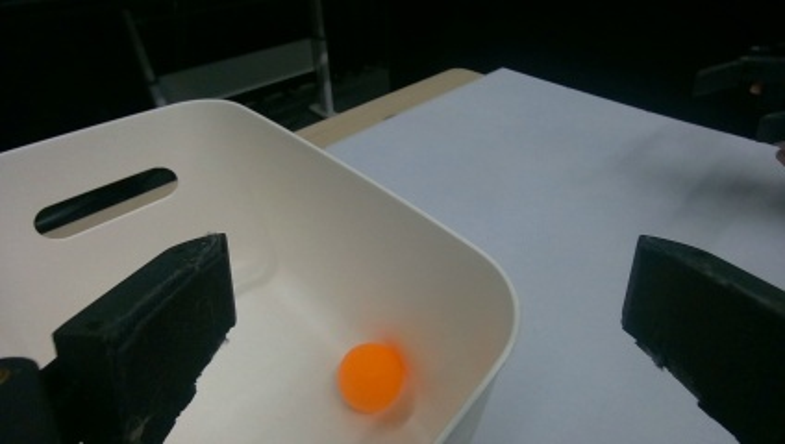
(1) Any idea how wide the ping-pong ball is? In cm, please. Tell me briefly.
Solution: Somewhere near 4.0 centimeters.
